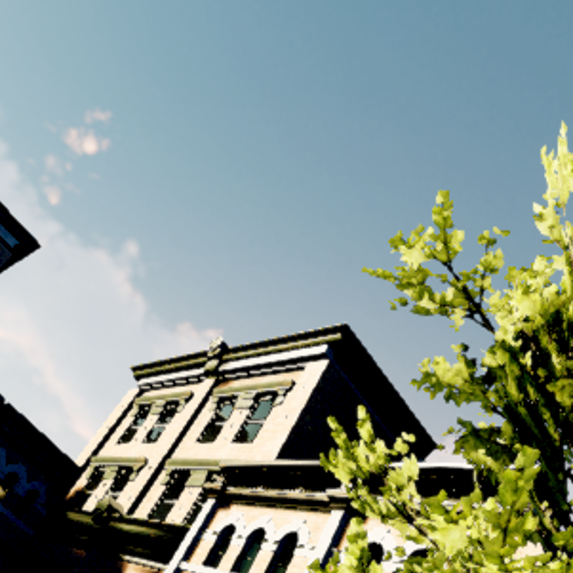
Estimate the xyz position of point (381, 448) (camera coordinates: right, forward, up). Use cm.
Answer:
(103, 683, -185)

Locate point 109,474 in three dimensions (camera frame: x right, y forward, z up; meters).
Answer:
(-6.26, 20.24, -6.67)

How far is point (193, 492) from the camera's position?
54.9 feet

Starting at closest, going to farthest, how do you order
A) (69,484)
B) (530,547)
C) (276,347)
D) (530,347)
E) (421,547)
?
(530,347), (530,547), (421,547), (276,347), (69,484)

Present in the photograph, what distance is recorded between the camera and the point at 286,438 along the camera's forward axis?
1579cm

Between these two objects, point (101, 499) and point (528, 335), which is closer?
point (528, 335)

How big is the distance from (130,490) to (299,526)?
826cm

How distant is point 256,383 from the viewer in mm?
19643

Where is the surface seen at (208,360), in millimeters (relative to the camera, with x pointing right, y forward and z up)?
(-2948, 21916, -2811)

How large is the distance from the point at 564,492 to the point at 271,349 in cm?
1429

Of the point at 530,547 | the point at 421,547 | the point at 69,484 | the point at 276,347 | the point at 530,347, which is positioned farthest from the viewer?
the point at 69,484

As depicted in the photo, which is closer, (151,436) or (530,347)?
(530,347)

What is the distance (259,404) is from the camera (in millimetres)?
18681

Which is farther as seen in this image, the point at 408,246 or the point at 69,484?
the point at 69,484

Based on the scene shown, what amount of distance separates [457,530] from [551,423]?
242 cm

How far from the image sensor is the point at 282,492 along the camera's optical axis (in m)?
13.1

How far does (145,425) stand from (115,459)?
1787 mm

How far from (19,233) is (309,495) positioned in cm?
1552

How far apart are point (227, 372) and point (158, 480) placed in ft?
14.8

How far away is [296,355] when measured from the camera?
1881 centimetres

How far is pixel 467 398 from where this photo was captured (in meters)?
6.98

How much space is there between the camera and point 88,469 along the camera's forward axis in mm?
21795

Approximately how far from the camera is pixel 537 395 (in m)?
6.11
